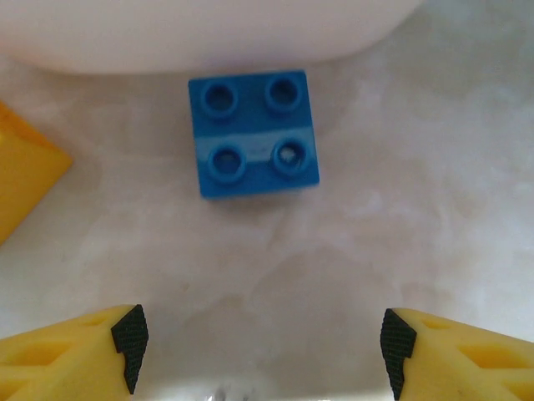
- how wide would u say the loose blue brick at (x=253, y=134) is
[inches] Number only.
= 1.2
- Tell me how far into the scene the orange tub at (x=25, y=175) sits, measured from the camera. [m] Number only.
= 0.084
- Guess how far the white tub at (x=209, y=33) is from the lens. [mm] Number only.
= 100
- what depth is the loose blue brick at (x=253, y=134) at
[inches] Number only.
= 3.3
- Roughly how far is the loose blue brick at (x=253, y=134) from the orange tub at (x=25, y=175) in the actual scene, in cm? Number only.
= 6.0
